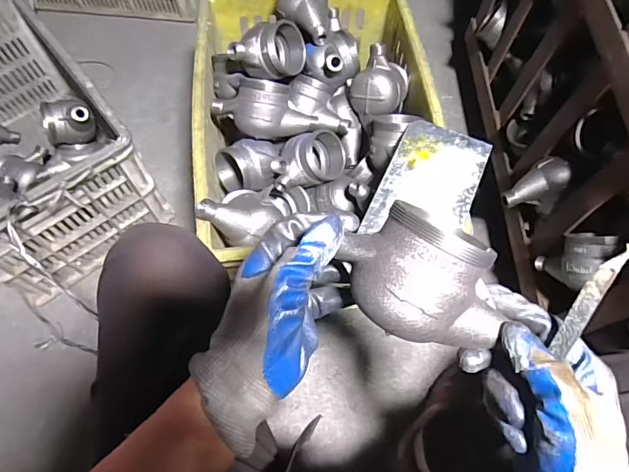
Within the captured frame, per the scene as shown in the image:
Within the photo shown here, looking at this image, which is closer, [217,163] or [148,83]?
[217,163]

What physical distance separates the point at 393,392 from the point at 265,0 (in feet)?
2.362

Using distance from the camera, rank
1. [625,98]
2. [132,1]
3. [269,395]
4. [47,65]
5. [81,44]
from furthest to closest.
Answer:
[81,44] > [132,1] > [47,65] > [625,98] > [269,395]

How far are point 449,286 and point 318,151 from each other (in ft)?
1.572

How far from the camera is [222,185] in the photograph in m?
0.701

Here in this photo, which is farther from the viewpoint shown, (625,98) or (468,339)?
(625,98)

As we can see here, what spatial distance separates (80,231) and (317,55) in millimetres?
499

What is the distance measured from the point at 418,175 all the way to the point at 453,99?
54.9 centimetres

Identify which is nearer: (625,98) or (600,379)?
(600,379)

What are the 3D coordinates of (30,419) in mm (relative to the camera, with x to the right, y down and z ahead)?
(-482, 312, 737)

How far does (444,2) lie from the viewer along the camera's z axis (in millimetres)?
1165

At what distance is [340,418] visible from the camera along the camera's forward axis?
75.5 centimetres

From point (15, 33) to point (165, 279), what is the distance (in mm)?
785

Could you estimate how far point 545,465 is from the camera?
0.896 ft

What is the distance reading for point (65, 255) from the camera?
0.779 metres

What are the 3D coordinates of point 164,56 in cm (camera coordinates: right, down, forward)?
(-34.8, -41.7, 100.7)

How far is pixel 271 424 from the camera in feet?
2.455

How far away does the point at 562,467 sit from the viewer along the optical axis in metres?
0.263

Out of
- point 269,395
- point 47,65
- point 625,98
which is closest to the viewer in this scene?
point 269,395

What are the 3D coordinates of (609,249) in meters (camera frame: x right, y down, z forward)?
(0.380, 0.018, 0.559)

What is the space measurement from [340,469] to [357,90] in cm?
62.3

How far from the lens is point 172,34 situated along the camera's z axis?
39.18 inches

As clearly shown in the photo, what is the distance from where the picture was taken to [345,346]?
2.684 feet
